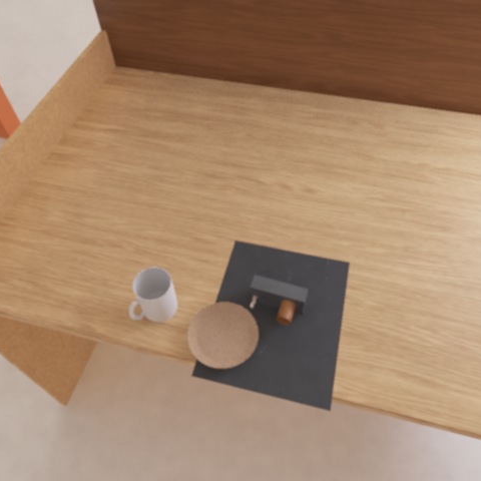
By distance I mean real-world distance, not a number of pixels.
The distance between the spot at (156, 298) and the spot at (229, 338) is 22 cm.
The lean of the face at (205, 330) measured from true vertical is 90°.
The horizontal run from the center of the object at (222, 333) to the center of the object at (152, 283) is 18 cm.
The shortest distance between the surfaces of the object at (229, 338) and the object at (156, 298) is 5 cm.
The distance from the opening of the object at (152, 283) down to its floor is 11 cm.
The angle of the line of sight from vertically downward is 36°.
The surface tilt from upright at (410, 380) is 90°.
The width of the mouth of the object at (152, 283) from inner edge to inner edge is 9 cm.
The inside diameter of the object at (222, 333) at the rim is 16 cm.
